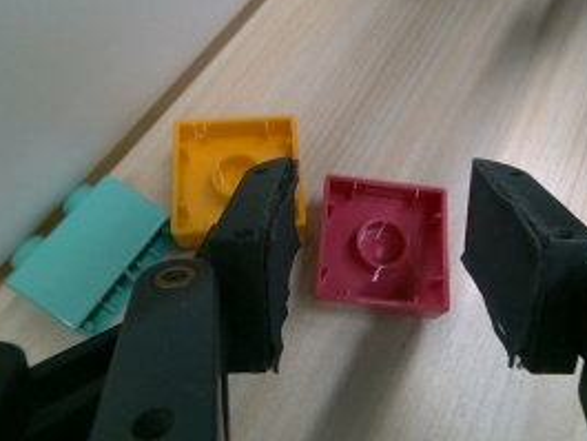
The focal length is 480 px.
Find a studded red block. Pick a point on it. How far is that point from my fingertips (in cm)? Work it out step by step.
Where the fingertips would meet: pixel (383, 207), depth ≈ 11.4 cm
Studded red block: pixel (384, 222), depth ≈ 12.1 cm
Ahead = object depth − fingertip depth = 12.1 − 11.4 = 0.7 cm
Right of the fingertips ≈ 0.1 cm
Down from the fingertips ≈ 0.4 cm
Distance = √(ahead² + right² + down²) = √(0.7² + 0.1² + 0.4²) = 0.8 cm
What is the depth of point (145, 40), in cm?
11.4
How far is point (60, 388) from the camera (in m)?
0.06
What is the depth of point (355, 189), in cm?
12.5
